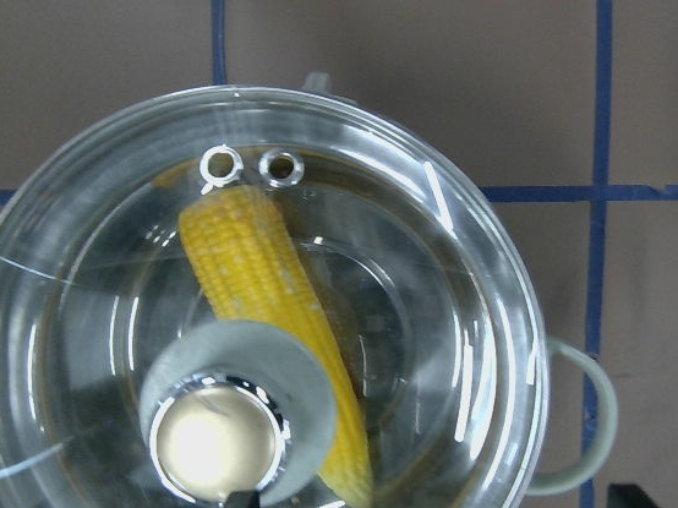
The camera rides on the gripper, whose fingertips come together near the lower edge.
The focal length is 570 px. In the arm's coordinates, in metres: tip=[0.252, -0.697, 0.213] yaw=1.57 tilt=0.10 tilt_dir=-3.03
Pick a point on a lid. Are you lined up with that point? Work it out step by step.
Lid: pixel (411, 266)
Where the gripper would land: (413, 389)
Offset right in the image ≈ 0.001 m
Offset up in the image ≈ 0.071 m
Image right, in the arm's axes = (cos(yaw), sin(yaw)) = (cos(1.57), sin(1.57)) = (0.001, 1.000)
Image up, in the arm's axes = (-sin(yaw), cos(yaw)) = (-1.000, 0.001)
Move = offset right × image right + offset up × image up = 0.001 × (0.001, 1.000) + 0.071 × (-1.000, 0.001) = (-0.071, 0.001) m
New position = tip + move = (0.252, -0.697) + (-0.071, 0.001) = (0.181, -0.696) m
Distance to move = √((-0.071)² + 0.001²) = 0.071 m
Lined up (within 0.02 m)? 0.071 ≥ 0.02, so no
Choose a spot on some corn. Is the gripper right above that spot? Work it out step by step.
Corn: pixel (251, 274)
Where the gripper would land: (413, 389)
Offset right in the image ≈ -0.077 m
Offset up in the image ≈ 0.067 m
Image right, in the arm's axes = (cos(yaw), sin(yaw)) = (cos(1.57), sin(1.57)) = (0.001, 1.000)
Image up, in the arm's axes = (-sin(yaw), cos(yaw)) = (-1.000, 0.001)
Move = offset right × image right + offset up × image up = -0.077 × (0.001, 1.000) + 0.067 × (-1.000, 0.001) = (-0.067, -0.077) m
New position = tip + move = (0.252, -0.697) + (-0.067, -0.077) = (0.185, -0.774) m
Distance to move = √((-0.067)² + (-0.077)²) = 0.102 m
Lined up (within 0.02 m)? 0.102 ≥ 0.02, so no
